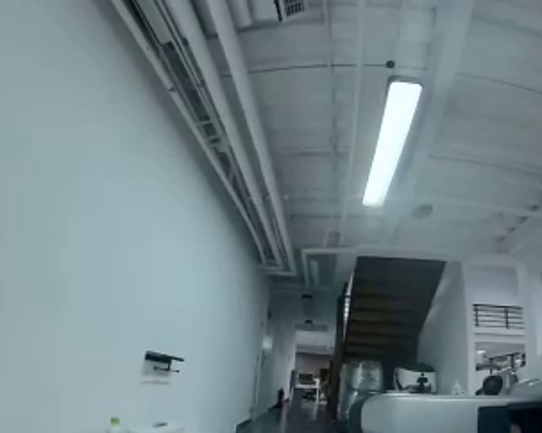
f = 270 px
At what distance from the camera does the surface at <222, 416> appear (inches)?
82.9 inches.
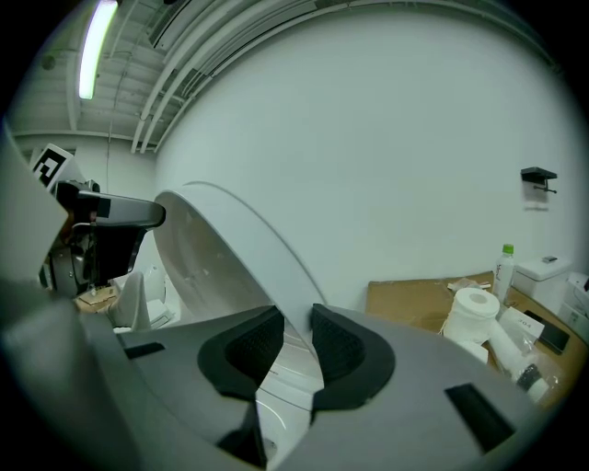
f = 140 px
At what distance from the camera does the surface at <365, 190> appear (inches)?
19.0 inches.
